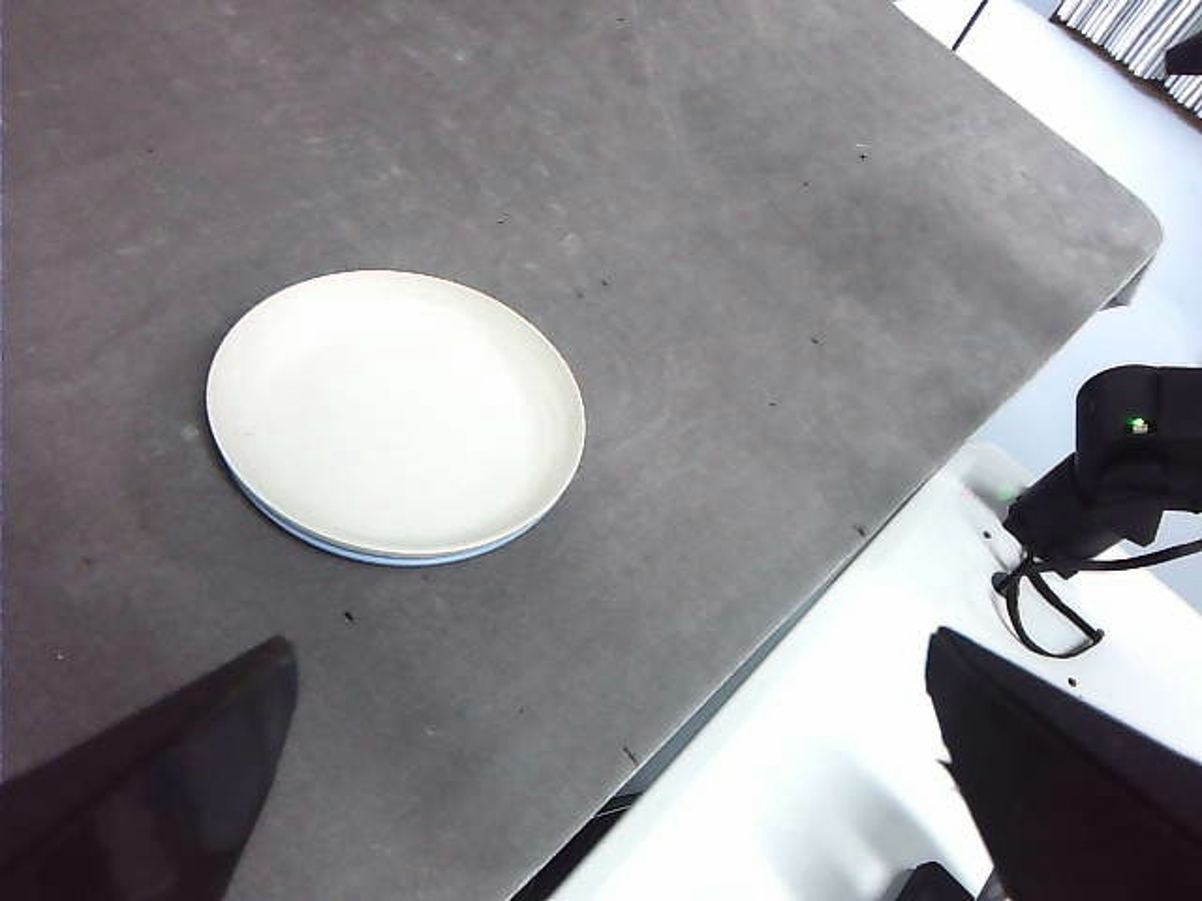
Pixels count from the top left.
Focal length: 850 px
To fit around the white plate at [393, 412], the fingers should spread 0.209 metres.
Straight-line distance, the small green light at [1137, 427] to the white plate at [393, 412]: 0.428 metres.
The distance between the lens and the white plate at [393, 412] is 0.500 metres.
